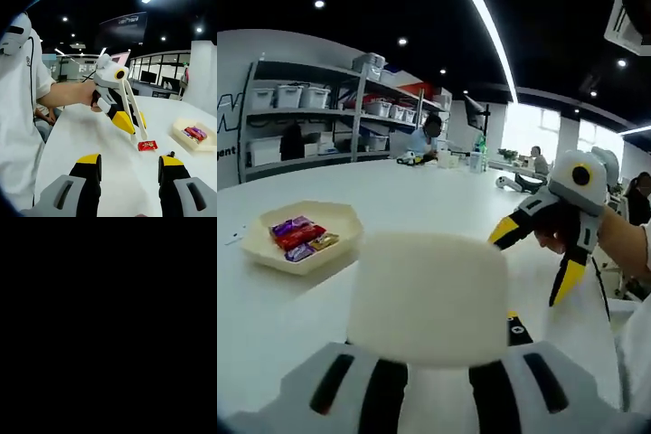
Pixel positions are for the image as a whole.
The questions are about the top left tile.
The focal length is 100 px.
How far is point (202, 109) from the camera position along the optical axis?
146.5cm

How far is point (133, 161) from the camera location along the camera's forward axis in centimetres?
16.8

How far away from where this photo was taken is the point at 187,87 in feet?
6.169

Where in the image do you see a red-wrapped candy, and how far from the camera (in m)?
[148, 144], 0.201 m

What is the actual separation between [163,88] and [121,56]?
1902 mm

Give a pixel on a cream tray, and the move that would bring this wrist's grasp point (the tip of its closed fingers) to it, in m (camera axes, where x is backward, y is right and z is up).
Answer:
(204, 147), offset (-0.024, 0.217, -0.046)

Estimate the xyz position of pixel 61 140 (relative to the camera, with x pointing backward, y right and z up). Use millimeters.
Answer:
(-211, -123, -76)

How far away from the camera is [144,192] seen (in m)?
0.099

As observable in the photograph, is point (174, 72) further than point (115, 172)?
Yes

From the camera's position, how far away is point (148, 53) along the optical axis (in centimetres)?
392.3

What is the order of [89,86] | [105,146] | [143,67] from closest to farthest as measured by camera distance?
[105,146] → [89,86] → [143,67]

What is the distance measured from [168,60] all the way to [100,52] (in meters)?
3.646

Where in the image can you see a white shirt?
(9,113)

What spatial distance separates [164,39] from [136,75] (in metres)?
2.651

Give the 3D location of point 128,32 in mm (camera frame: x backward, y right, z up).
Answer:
(-603, 123, 637)

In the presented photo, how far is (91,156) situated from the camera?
3.70 inches

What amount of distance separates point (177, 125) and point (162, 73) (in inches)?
165.87

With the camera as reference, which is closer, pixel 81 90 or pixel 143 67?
pixel 81 90

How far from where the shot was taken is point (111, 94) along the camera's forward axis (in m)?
0.218

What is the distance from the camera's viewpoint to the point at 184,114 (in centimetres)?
44.9
